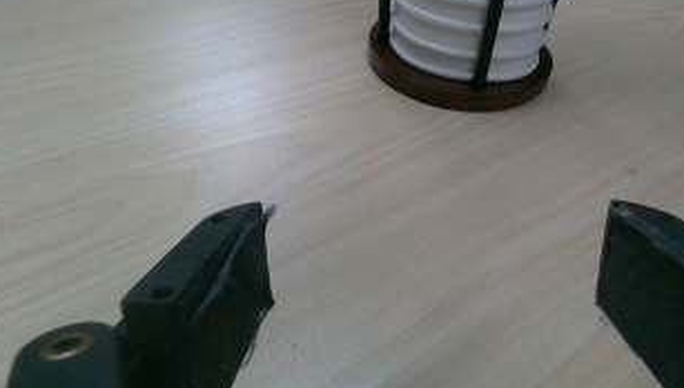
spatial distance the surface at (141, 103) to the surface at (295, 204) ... 10.3 cm
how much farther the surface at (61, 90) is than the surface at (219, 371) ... 17.3 cm
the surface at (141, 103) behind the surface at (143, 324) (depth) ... 17.8 cm
